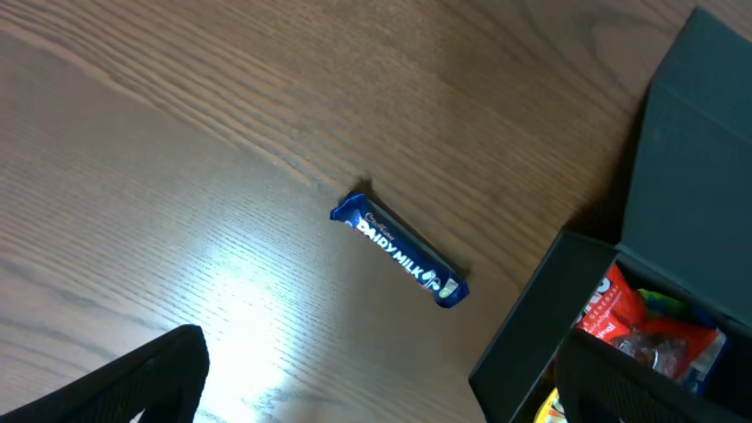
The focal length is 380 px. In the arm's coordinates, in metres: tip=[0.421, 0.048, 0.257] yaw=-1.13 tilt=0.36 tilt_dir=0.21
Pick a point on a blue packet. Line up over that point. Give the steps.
Blue packet: at (358, 212)
Going straight down, the gripper lands at: (353, 221)
Gap right in the image ≈ 0.005 m
Gap up in the image ≈ 0.008 m
Image right, in the arm's axes = (cos(yaw), sin(yaw)) = (cos(-1.13), sin(-1.13)) = (0.427, -0.904)
Image up, in the arm's axes = (-sin(yaw), cos(yaw)) = (0.904, 0.427)
Move = gap right * image right + gap up * image up = 0.005 * (0.427, -0.904) + 0.008 * (0.904, 0.427) = (0.009, -0.001) m
Goal = tip + move = (0.421, 0.048) + (0.009, -0.001) = (0.430, 0.047) m
Length of the move = sqrt(0.009^2 + (-0.001)^2) = 0.009 m
Lined up before moving (within 0.02 m)? 0.009 < 0.02, so yes
